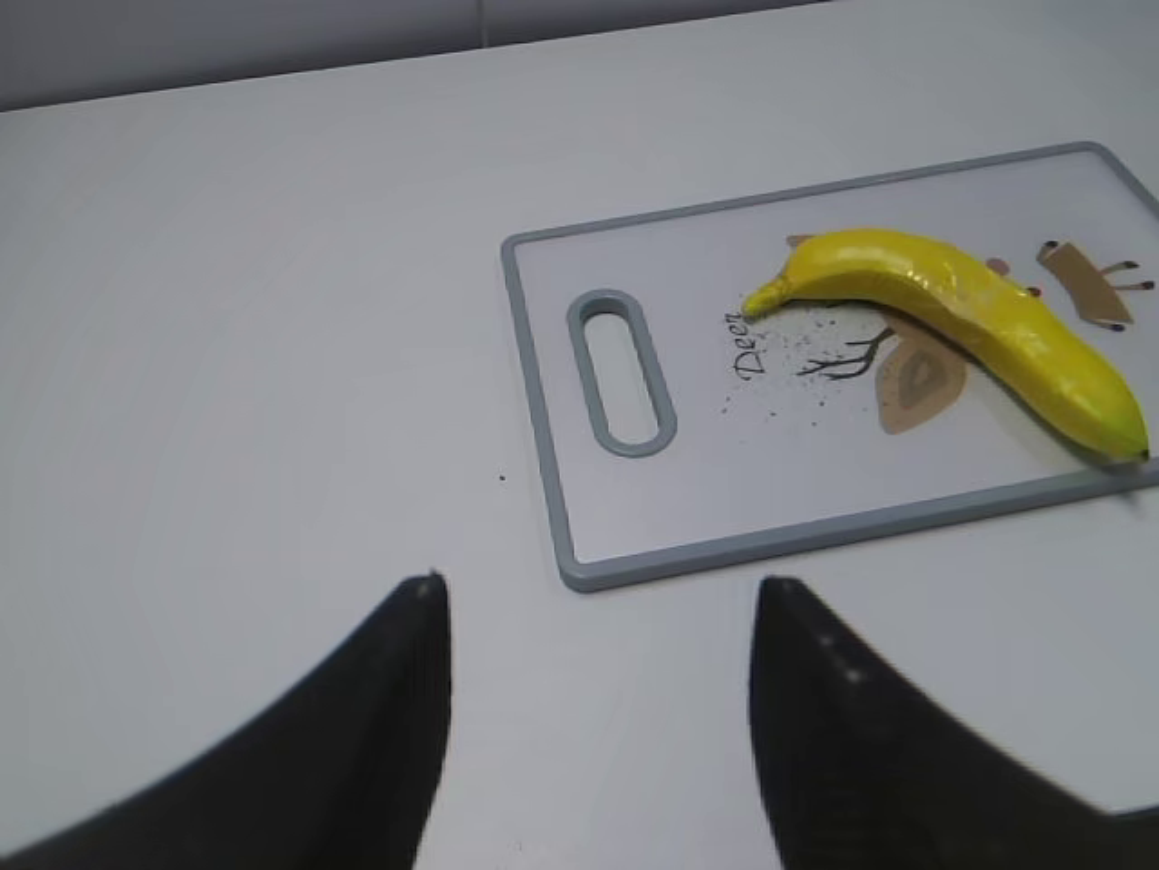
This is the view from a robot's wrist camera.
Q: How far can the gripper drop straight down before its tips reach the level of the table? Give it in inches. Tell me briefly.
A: The tips are 9.0 inches up.
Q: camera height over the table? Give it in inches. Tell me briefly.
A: It's 13.5 inches up.
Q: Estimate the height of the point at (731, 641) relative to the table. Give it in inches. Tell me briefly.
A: It's 0.0 inches up.
